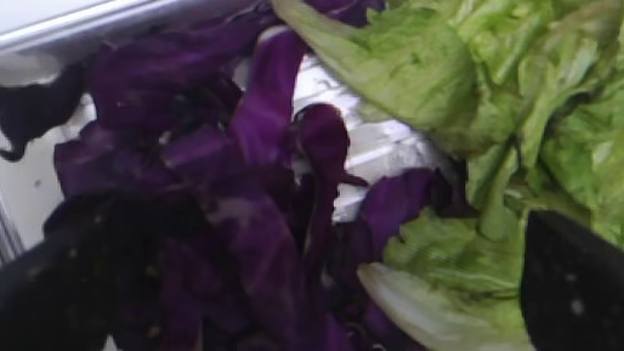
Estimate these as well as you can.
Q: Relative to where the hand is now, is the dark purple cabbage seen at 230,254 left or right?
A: My answer: left.
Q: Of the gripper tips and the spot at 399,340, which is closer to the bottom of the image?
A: The spot at 399,340 is nearer the bottom of the image than the gripper tips.
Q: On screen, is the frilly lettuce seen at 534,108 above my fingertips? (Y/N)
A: Y.
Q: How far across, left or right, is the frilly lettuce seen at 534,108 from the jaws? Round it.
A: Just about 6 centimeters to the right.
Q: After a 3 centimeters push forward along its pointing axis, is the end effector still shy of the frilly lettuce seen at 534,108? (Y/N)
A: Y
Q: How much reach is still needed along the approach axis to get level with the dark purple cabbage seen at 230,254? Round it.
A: Around 3 centimeters forward.
